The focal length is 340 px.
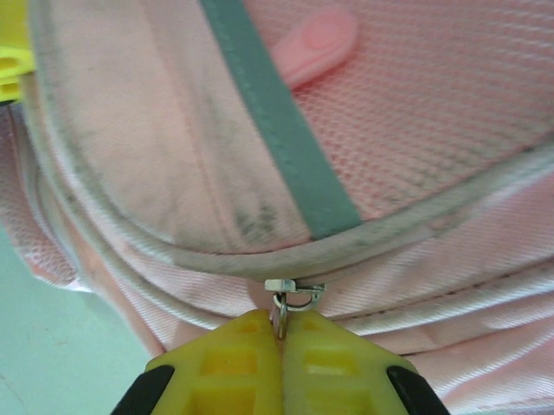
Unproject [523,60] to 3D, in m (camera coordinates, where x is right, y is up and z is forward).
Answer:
(0.045, 0.027, 0.062)

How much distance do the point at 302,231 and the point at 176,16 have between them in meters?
0.064

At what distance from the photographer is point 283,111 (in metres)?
0.073

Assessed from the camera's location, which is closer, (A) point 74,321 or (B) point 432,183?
(B) point 432,183

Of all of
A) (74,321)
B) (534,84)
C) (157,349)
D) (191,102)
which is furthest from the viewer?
(74,321)

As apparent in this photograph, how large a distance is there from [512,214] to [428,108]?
0.107 feet

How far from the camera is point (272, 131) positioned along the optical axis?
73 mm

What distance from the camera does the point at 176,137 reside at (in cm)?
8.2

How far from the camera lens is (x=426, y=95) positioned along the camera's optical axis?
67 millimetres

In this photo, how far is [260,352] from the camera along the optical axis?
0.070 m

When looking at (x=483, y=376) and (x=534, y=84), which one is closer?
(x=534, y=84)

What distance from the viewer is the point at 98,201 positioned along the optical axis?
8.3cm

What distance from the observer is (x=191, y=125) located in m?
0.081

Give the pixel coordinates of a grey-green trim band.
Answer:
(277,148)

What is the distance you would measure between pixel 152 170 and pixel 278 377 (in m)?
0.054

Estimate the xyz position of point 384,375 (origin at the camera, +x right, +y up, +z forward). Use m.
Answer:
(0.020, -0.030, 0.061)

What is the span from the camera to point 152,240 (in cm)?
8.0
